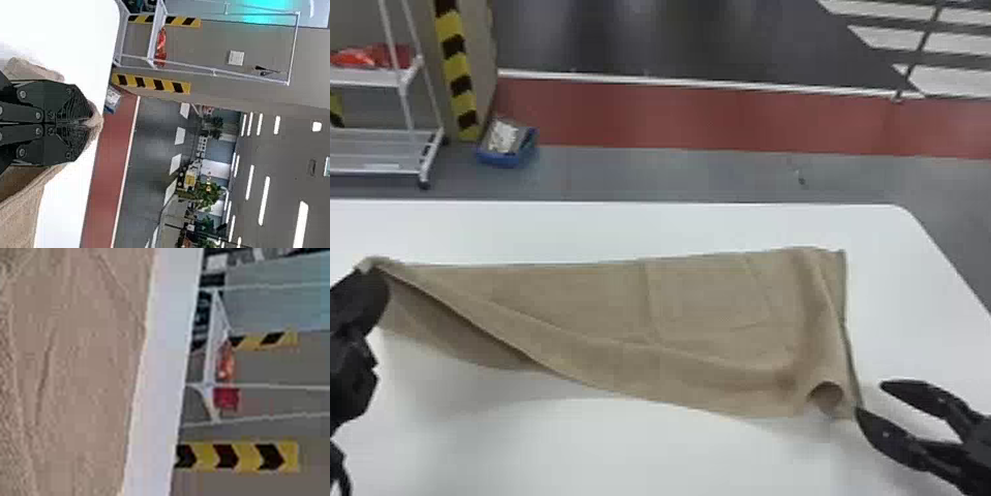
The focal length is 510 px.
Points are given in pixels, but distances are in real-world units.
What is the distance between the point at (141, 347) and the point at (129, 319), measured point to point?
0.05 meters.

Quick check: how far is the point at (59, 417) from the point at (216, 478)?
2.16 meters.

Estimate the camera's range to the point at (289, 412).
2.37 meters.

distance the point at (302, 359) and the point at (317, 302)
0.30 meters.

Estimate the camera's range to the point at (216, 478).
2.48 meters.

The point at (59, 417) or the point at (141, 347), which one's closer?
The point at (59, 417).

